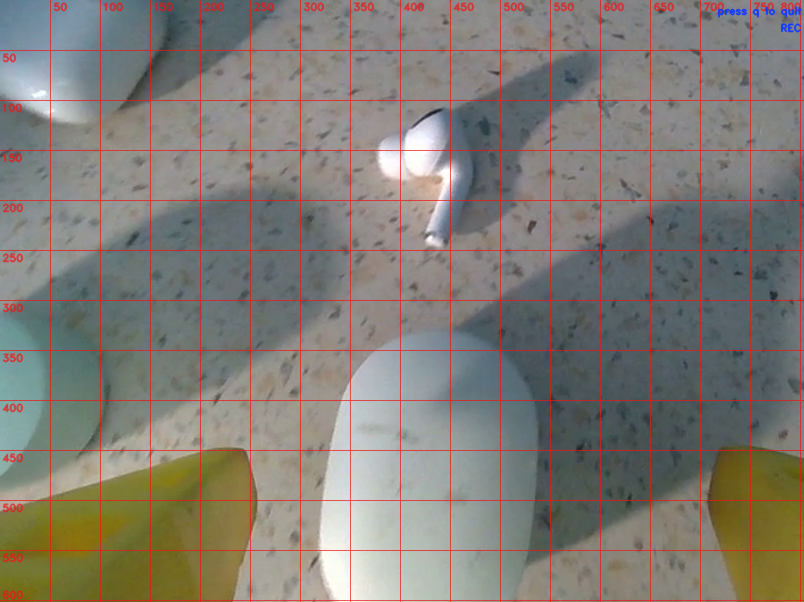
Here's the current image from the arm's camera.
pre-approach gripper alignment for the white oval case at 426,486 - Left 1.0 centimetres, down 1.1 centimetres.
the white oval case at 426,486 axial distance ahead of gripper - 0.8 centimetres.
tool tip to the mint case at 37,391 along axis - 2.6 centimetres.
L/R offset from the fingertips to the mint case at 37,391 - Left 9.2 centimetres.
